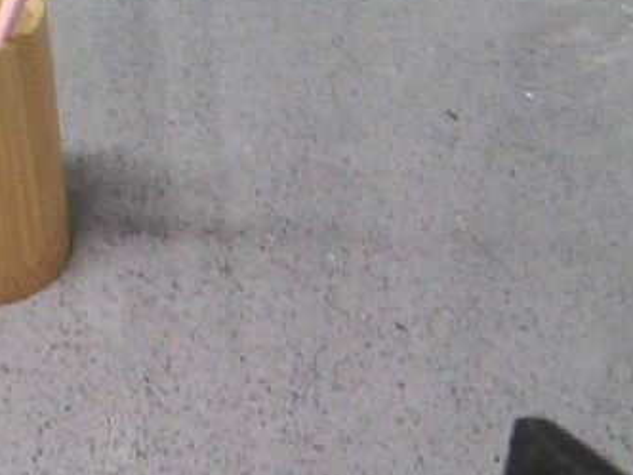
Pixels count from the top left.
* **front-most of the point at (546, 401), the point at (16, 109):** The point at (16, 109).
* **the point at (521, 109) depth (from camera):** 22.4 inches.
* **which farther the point at (218, 464) vs the point at (67, 56):** The point at (67, 56).
* **farther from viewpoint the point at (477, 71) vs the point at (414, 338):** The point at (477, 71).
* **the point at (414, 338) to the point at (16, 109) dist:** 7.8 inches.
* **dist the point at (546, 401) to the point at (521, 109):** 8.6 inches.
